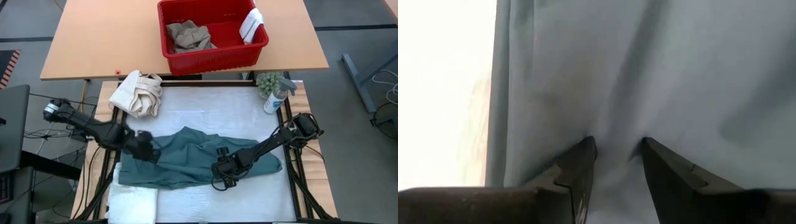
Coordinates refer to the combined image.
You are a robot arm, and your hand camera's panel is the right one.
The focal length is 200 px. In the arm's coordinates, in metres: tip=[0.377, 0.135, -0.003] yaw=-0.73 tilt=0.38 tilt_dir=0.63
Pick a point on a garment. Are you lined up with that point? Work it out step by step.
Garment: at (612, 146)
Going straight down, the gripper lands at: (616, 147)
Error right in the image ≈ -0.002 m
Error up in the image ≈ 0.001 m
Image right, in the arm's axes = (cos(yaw), sin(yaw)) = (cos(-0.73), sin(-0.73)) = (0.745, -0.667)
Image up, in the arm's axes = (-sin(yaw), cos(yaw)) = (0.667, 0.745)
Move = error right × image right + error up × image up = -0.002 × (0.745, -0.667) + 0.001 × (0.667, 0.745) = (-0.001, 0.002) m
New position = tip + move = (0.377, 0.135) + (-0.001, 0.002) = (0.376, 0.137) m
Length of the move = √((-0.001)² + 0.002²) = 0.002 m
Lined up (within 0.02 m)? 0.002 < 0.02, so yes
